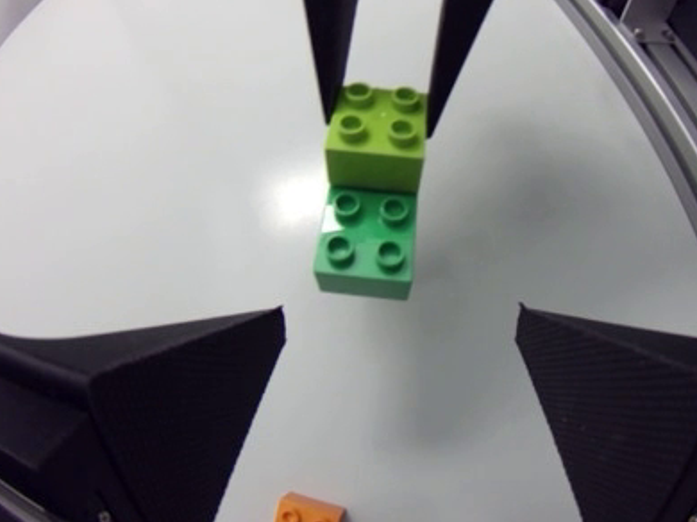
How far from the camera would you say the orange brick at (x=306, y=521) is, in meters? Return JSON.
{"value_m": 0.153}
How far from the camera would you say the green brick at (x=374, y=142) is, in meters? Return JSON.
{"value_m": 0.125}
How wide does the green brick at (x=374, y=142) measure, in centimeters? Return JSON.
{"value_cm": 3.1}
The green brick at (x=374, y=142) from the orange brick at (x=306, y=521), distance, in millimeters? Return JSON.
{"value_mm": 179}
